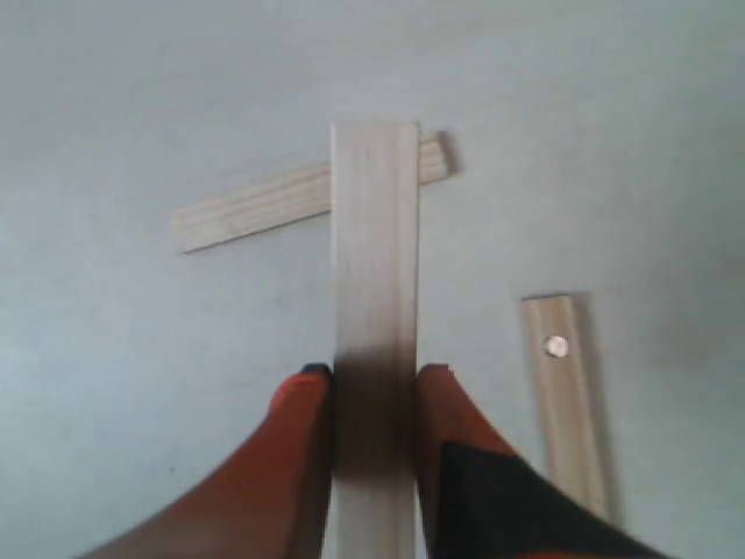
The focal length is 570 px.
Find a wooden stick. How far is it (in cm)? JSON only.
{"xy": [374, 156], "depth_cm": 10.4}
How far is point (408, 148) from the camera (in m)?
0.104
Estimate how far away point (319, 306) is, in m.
0.217
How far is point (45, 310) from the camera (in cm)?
22.8
